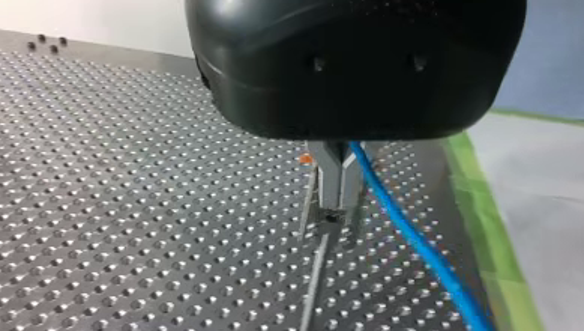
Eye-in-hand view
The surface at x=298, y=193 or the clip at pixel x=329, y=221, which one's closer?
The clip at pixel x=329, y=221.
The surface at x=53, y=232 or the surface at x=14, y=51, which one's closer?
The surface at x=53, y=232.
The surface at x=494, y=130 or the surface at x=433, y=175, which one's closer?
The surface at x=433, y=175.
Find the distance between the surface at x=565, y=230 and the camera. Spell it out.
Four hundred eighty millimetres.
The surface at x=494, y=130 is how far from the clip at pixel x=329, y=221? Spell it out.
Four hundred eighty-three millimetres.
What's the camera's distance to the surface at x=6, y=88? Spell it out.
Five hundred forty-eight millimetres.
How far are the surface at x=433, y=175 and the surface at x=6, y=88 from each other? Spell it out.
Five hundred eight millimetres.
